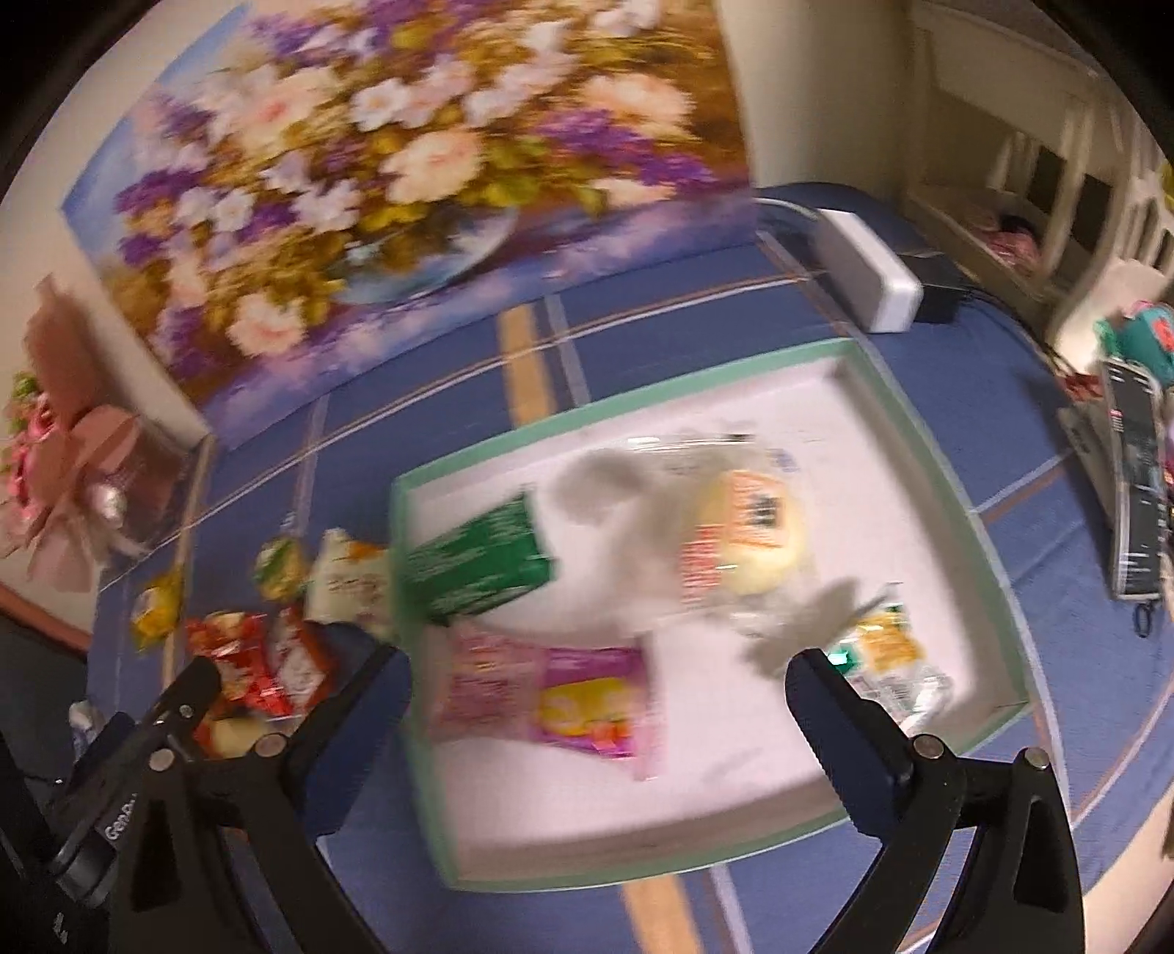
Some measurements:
<question>If a tool must reach the pale round snack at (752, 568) from the side not facing the green packet at (491, 561), is that left or right, from the camera's view?</question>
<answer>right</answer>
<question>If a tracker's offset is estimated x minus true x (rightward positive), and it put the estimate on the green packet at (491, 561) when the truth was the pale round snack, is the offset negative or positive?</question>
<answer>negative</answer>
